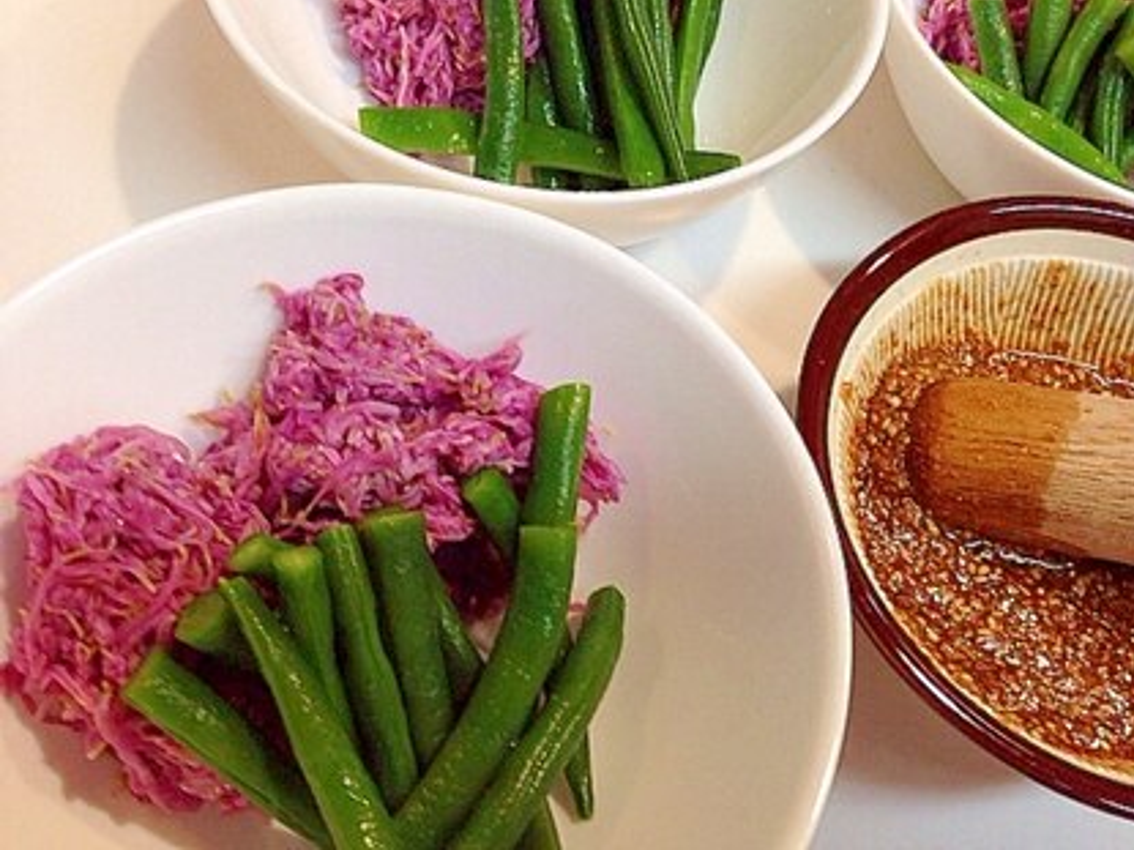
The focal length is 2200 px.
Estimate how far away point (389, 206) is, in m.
0.376
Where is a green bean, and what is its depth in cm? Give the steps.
Position in the image: (367, 665)
Opposite edges: (334, 526), (400, 802)
Apparent size = sqrt((400 - 334)^2 + (802 - 526)^2) = 284 px
Actual size: about 4.5 cm
Depth = focal length * actual size / apparent size = 2200 * 4.5 / 284 = 34.9 cm
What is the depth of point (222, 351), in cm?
38.1
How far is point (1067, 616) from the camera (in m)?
0.410
